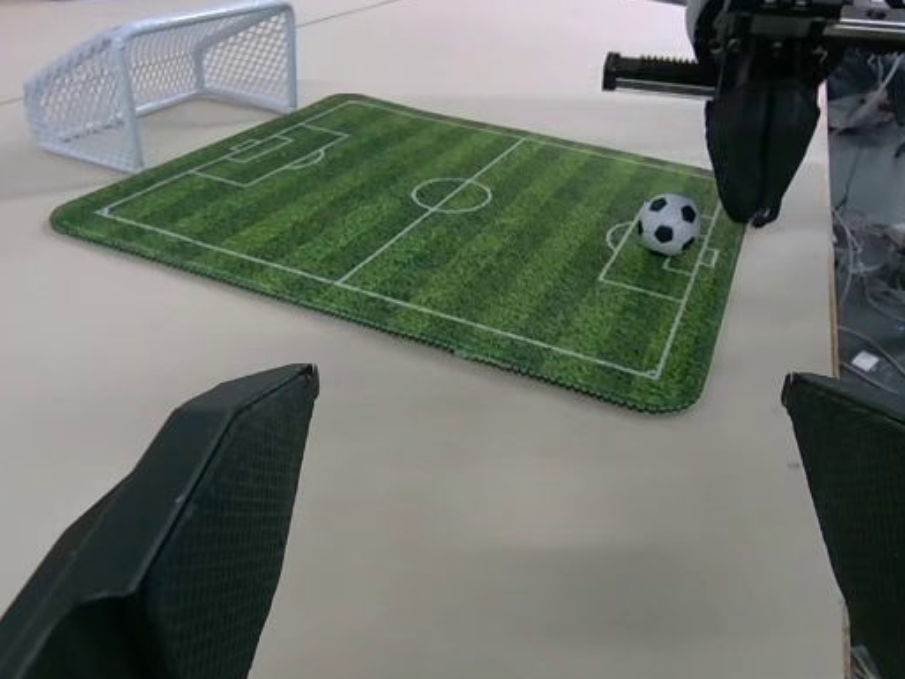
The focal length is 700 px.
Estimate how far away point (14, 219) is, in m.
0.253
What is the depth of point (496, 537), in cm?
14.6
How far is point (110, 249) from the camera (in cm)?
23.7
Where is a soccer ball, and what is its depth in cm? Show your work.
Pixel: (667, 224)
Edges: (668, 193), (668, 256)
Size in the image = 256 - 193 = 63 px
Physical size ~ 2.2 cm
Depth = focal length * physical size / size in the image = 700 * 2.2 / 63 = 24.4 cm
